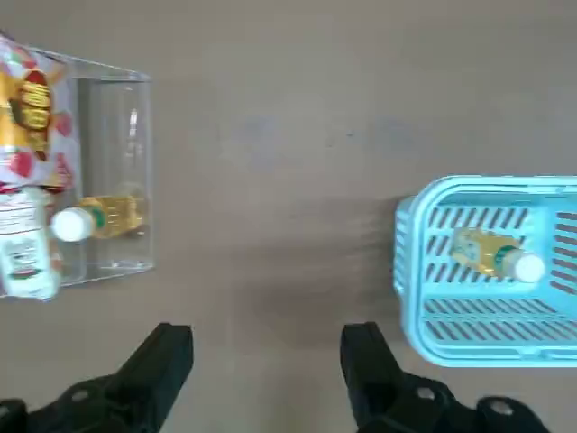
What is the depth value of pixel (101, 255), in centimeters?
58.0
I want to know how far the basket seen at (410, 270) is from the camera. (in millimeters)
412
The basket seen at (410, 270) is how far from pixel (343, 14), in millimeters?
408
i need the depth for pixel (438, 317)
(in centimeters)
52.0
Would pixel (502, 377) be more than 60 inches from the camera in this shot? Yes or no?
No
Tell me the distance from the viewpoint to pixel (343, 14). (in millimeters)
544
